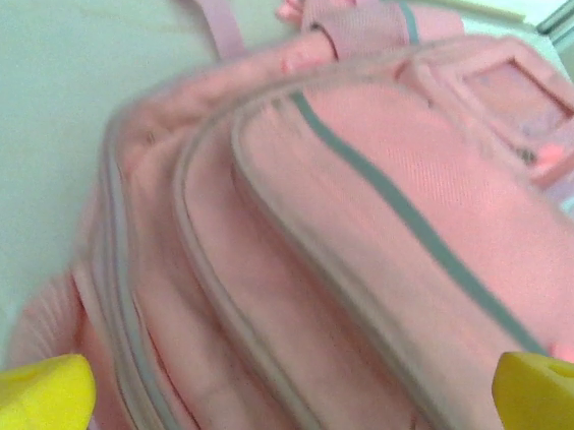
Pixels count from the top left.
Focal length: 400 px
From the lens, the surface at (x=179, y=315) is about 14.7 centimetres away.
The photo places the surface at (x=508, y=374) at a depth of 8.8 centimetres.
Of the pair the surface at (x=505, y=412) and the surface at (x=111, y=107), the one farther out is the surface at (x=111, y=107).
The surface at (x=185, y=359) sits 14.0 centimetres from the camera.
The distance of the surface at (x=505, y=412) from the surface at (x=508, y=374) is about 0.9 centimetres.
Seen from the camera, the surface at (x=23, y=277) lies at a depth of 18.1 centimetres.
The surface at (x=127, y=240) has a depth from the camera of 15.8 centimetres.
